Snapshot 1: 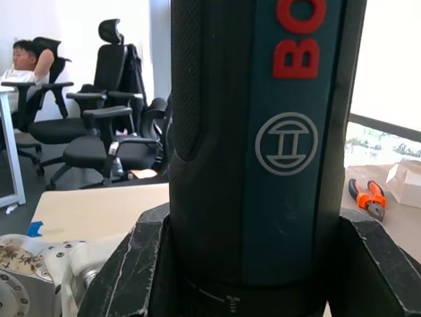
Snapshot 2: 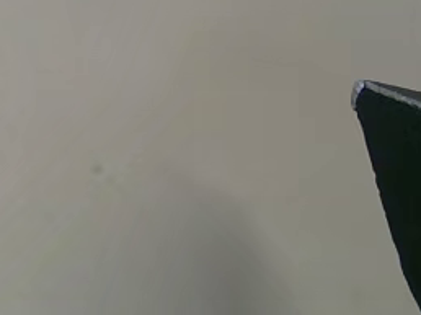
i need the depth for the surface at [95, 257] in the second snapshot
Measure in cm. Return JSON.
{"answer_cm": 12.7}
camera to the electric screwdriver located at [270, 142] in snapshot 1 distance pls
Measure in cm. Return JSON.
{"answer_cm": 6.2}
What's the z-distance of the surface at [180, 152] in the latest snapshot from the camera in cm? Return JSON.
{"answer_cm": 14.7}
